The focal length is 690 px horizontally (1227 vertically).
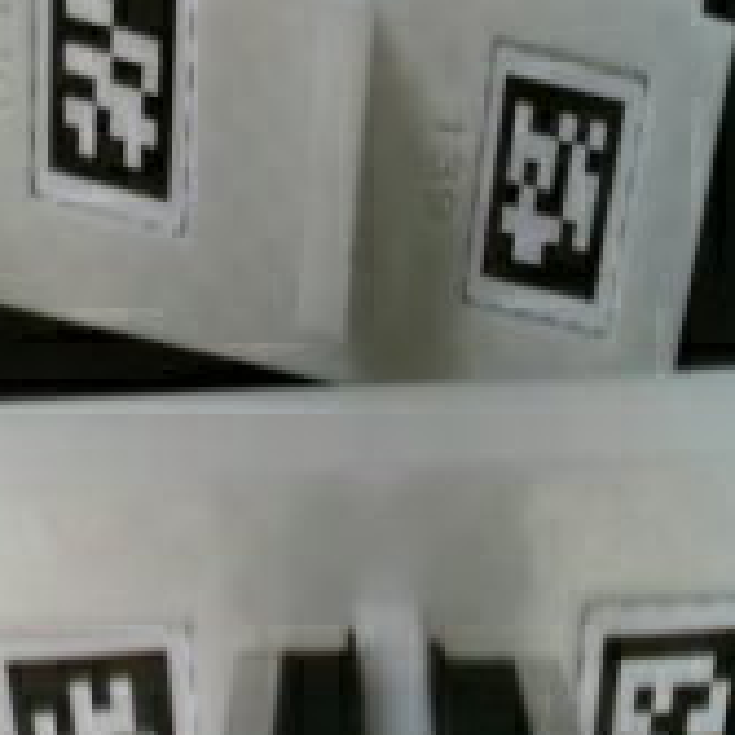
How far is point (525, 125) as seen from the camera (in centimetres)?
11.6

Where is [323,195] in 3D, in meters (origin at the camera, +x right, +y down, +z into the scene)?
(-0.006, -0.014, 0.100)

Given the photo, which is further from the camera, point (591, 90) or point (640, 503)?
point (591, 90)

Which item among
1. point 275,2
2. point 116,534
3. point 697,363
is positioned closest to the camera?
point 116,534

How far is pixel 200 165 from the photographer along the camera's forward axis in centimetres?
11.6

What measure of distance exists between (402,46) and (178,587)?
0.206 feet

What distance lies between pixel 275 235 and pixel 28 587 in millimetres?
56

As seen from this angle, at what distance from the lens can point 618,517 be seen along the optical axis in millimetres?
76

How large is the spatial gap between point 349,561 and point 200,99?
0.059 meters

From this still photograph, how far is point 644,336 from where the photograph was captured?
0.406 ft

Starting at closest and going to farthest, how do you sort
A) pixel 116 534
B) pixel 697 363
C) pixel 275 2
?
pixel 116 534 → pixel 275 2 → pixel 697 363

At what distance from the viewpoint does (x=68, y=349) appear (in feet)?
0.441

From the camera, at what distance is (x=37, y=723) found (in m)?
0.077

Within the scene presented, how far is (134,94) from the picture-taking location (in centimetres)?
11.3

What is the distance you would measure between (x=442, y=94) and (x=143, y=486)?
0.064 metres

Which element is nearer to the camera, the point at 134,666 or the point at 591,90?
the point at 134,666

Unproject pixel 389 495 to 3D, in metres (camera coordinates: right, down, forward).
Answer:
(0.002, 0.008, 0.074)

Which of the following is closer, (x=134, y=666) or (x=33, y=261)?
(x=134, y=666)

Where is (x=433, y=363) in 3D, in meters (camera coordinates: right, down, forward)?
(0.012, 0.000, 0.124)

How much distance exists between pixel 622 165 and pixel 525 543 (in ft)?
0.188

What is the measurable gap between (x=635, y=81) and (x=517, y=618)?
6.2 cm

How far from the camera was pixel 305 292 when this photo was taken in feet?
0.339

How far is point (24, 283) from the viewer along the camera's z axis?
0.120m
